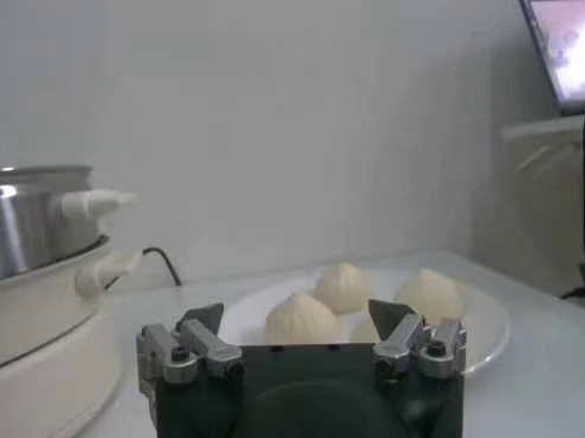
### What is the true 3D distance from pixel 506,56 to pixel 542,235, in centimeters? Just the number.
37.6

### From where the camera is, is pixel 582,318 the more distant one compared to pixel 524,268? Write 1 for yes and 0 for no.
0

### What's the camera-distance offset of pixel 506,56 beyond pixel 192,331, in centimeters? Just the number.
61.5

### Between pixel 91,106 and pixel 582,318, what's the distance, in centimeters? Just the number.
78.1

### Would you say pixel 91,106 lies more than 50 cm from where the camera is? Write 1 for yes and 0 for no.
1

